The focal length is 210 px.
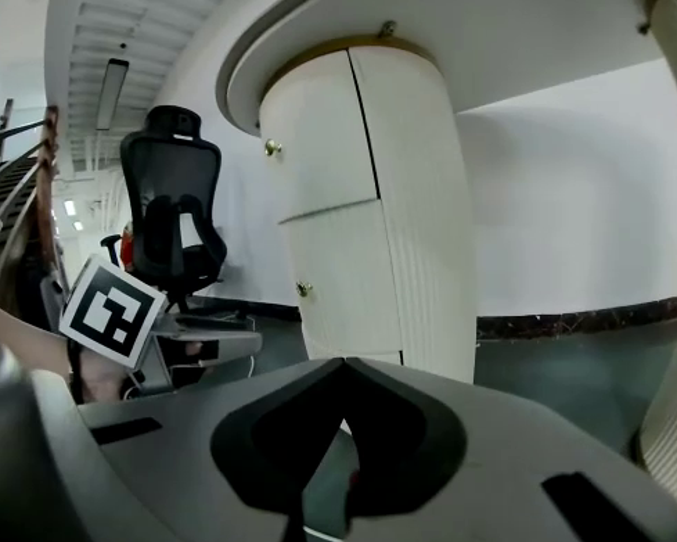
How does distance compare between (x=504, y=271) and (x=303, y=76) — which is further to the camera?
(x=504, y=271)

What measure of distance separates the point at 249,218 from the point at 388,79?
1.03 m

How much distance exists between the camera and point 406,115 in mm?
225

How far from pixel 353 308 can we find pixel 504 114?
0.69 m

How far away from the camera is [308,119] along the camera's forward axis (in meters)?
0.24

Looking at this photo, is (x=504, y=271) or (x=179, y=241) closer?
(x=504, y=271)

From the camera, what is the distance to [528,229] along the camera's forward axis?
1.547ft

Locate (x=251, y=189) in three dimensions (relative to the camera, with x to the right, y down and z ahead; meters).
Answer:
(-0.469, -0.426, 1.020)

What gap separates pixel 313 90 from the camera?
0.23m

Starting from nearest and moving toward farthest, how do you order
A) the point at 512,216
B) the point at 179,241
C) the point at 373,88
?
the point at 373,88, the point at 512,216, the point at 179,241

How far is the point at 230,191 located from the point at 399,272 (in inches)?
47.97

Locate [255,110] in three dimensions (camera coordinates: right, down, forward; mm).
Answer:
(-177, -326, 345)

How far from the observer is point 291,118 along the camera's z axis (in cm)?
25.5

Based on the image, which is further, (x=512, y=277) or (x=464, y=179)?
(x=512, y=277)

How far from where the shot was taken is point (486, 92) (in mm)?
342

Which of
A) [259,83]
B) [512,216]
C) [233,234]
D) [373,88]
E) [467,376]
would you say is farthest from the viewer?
[233,234]

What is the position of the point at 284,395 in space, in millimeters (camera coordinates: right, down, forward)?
(-21, 49, 76)

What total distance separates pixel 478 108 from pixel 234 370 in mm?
1241

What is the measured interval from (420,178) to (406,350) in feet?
0.81

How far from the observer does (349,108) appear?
221 millimetres

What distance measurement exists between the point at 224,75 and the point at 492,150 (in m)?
0.69

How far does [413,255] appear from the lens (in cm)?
26.5

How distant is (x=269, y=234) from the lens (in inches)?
40.61
